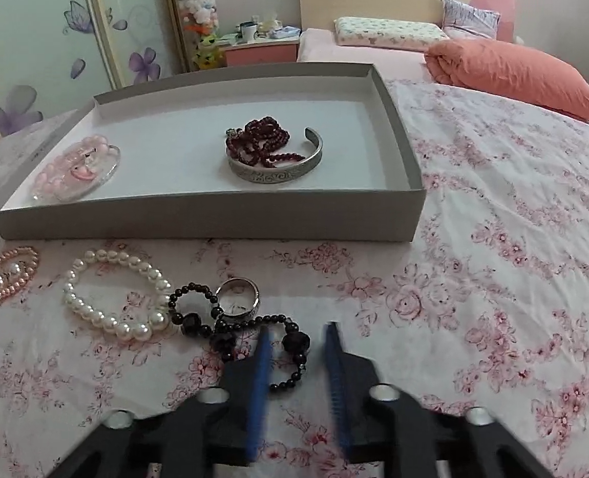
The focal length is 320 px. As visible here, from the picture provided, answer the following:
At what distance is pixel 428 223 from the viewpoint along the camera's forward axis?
171 millimetres

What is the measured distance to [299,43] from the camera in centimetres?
163.1

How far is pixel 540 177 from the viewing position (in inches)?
7.90

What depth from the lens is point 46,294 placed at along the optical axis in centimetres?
15.4

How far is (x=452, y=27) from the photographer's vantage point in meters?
1.524

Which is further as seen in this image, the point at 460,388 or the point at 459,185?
the point at 459,185

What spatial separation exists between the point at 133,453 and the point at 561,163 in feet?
1.184

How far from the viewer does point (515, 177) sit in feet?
0.654

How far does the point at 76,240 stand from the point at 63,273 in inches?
1.12

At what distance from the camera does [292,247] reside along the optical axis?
16.5 cm

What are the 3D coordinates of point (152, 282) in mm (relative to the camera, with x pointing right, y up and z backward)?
(-74, -22, -151)

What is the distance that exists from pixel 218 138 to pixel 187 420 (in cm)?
22.8

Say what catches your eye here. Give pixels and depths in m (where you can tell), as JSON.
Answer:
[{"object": "silver ring", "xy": [237, 302]}, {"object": "grey shallow box", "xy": [207, 220], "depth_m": 0.159}, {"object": "wide silver cuff", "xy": [278, 174], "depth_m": 0.197}, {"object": "pink bead bracelet", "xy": [74, 169]}, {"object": "white pearl bracelet", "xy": [120, 297]}, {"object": "black bead bracelet", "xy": [248, 333]}]

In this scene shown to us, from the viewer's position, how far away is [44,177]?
23.9 centimetres

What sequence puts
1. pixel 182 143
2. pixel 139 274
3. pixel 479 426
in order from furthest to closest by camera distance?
pixel 182 143
pixel 139 274
pixel 479 426

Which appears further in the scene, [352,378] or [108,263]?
[108,263]

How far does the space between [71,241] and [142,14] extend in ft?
6.548

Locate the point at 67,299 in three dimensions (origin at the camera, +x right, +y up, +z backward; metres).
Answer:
(-0.129, -0.032, -0.144)
